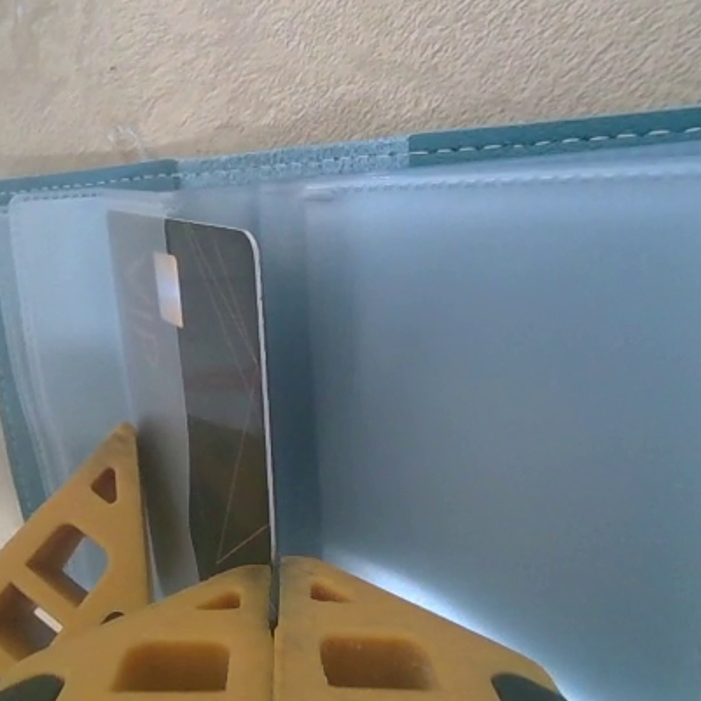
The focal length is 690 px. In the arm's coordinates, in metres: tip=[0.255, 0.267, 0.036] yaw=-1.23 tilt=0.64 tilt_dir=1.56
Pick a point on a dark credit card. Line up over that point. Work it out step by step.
Dark credit card: at (217, 387)
Going straight down, the gripper lands at: (350, 535)
Offset right in the image: about -0.013 m
Offset up in the image: about 0.026 m
Image right, in the arm's axes = (cos(yaw), sin(yaw)) = (cos(-1.23), sin(-1.23)) = (0.334, -0.942)
Image up, in the arm's axes = (-sin(yaw), cos(yaw)) = (0.942, 0.334)
Move = offset right * image right + offset up * image up = -0.013 * (0.334, -0.942) + 0.026 * (0.942, 0.334) = (0.020, 0.021) m
New position = tip + move = (0.255, 0.267) + (0.020, 0.021) = (0.275, 0.288) m
Distance to move = sqrt(0.020^2 + 0.021^2) = 0.029 m
Already lined up (within 0.02 m)? 0.029 >= 0.02, so no
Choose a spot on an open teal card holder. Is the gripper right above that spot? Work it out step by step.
Open teal card holder: at (523, 422)
Going straight down, the gripper lands at: (350, 535)
Offset right in the image: about 0.026 m
Offset up in the image: about 0.025 m
Image right, in the arm's axes = (cos(yaw), sin(yaw)) = (cos(-1.23), sin(-1.23)) = (0.334, -0.942)
Image up, in the arm's axes = (-sin(yaw), cos(yaw)) = (0.942, 0.334)
Move = offset right * image right + offset up * image up = 0.026 * (0.334, -0.942) + 0.025 * (0.942, 0.334) = (0.032, -0.016) m
New position = tip + move = (0.255, 0.267) + (0.032, -0.016) = (0.287, 0.251) m
Distance to move = sqrt(0.032^2 + (-0.016)^2) = 0.036 m
Lined up (within 0.02 m)? 0.036 >= 0.02, so no
